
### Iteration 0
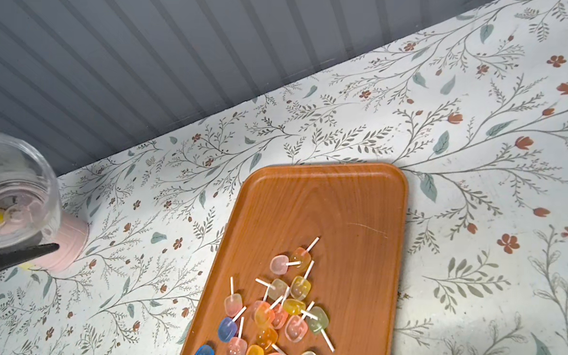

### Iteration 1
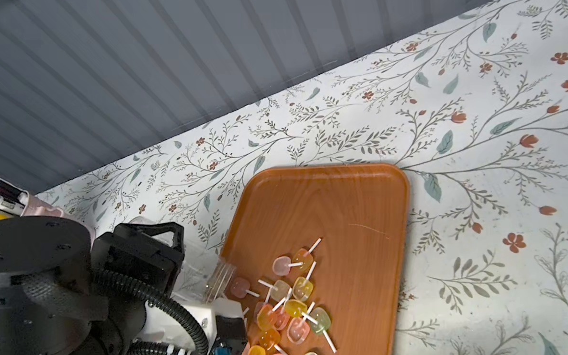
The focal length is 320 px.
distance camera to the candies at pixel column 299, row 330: 31.1 cm.
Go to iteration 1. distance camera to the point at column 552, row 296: 23.5 cm.
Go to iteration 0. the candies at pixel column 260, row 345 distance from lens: 32.0 cm.
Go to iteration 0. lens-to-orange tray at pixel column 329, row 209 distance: 37.4 cm.
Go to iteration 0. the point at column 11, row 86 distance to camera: 58.4 cm.
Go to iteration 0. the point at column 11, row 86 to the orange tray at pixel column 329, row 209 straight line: 58.1 cm.
